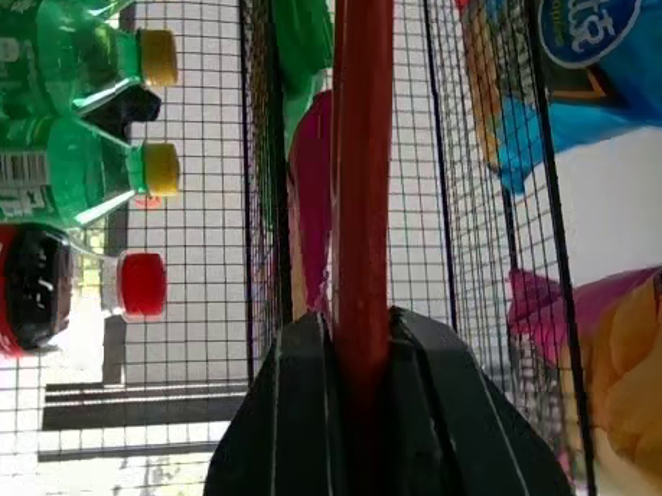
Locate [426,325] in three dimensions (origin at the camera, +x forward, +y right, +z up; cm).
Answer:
(8.4, 1.4, -1.1)

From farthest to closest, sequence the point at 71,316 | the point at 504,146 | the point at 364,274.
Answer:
the point at 504,146 → the point at 71,316 → the point at 364,274

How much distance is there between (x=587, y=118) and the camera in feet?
0.934

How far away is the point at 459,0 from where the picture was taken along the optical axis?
15.00 inches

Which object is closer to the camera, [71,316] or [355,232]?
[355,232]

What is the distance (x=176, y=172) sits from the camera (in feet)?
1.042

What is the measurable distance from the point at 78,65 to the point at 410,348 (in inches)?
11.38

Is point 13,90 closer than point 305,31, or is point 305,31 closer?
point 305,31

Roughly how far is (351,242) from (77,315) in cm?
21.0

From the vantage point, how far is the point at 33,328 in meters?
0.229

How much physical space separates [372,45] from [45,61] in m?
0.275

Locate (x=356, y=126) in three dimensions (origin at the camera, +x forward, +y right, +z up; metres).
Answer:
(0.074, 0.003, 0.016)

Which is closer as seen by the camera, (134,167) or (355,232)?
(355,232)

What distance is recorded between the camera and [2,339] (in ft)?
0.729

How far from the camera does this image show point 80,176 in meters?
0.293

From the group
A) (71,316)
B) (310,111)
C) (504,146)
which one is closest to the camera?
(310,111)

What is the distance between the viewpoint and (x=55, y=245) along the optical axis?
240 millimetres

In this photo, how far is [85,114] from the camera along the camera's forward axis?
12.35 inches

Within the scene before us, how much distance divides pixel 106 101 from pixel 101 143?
28mm

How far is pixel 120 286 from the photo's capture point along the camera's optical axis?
25.1 centimetres

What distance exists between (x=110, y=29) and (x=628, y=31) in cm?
25.8

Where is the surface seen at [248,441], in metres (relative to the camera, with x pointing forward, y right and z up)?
(0.064, -0.009, -0.022)
